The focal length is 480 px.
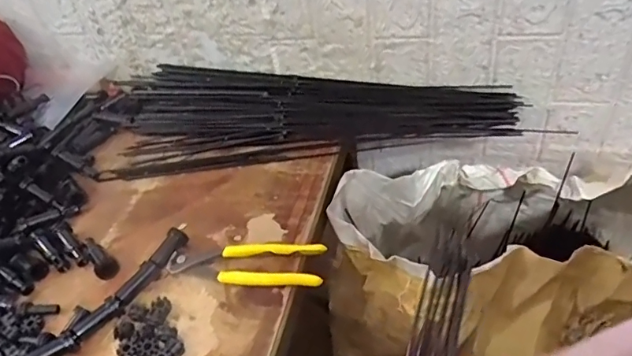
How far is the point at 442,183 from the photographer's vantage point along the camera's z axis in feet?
2.063

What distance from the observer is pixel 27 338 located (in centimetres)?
46.3

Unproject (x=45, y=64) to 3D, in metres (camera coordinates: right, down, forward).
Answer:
(-0.448, -0.189, 0.791)

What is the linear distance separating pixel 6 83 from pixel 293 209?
20.03 inches

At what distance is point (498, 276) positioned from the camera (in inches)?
19.01

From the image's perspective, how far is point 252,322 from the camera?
45.6 cm

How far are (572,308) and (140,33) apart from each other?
0.679 metres

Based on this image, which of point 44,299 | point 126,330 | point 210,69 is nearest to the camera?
point 126,330

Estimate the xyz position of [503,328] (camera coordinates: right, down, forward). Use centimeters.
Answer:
(21.6, 17.3, 55.1)

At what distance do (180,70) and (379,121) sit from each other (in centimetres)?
31.6

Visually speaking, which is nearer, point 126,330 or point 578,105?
point 126,330

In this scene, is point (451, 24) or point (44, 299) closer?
point (44, 299)

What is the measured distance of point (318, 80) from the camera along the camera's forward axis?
2.220 ft

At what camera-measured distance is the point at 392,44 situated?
24.61 inches

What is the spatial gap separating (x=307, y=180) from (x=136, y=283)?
0.221m

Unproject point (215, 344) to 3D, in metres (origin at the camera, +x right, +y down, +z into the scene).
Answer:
(-0.094, 0.155, 0.445)

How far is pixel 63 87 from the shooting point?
29.95 inches

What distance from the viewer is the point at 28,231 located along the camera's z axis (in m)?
0.554

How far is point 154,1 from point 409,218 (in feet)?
1.518

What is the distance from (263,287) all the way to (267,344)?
2.34 inches

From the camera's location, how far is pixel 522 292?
496 millimetres

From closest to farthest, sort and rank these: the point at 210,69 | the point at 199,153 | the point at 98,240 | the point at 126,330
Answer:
the point at 126,330 → the point at 98,240 → the point at 199,153 → the point at 210,69
